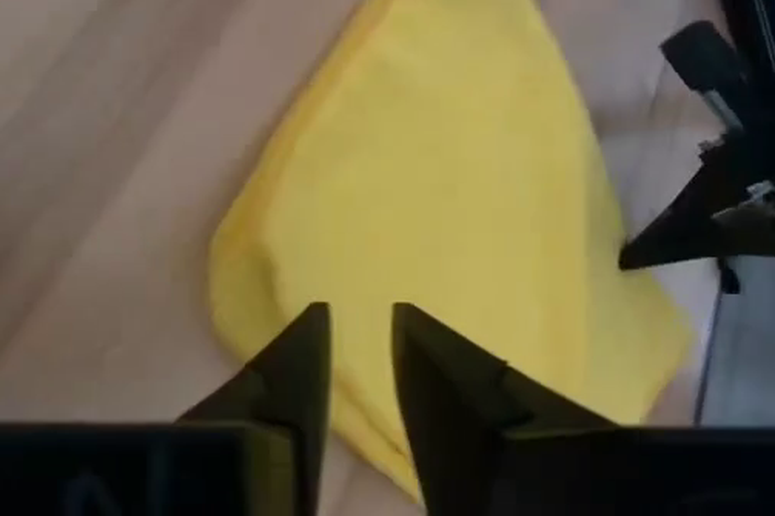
Q1. I want to know the distance between the gripper fingertips and the yellow towel near (427,199).
A1. 0.085 meters

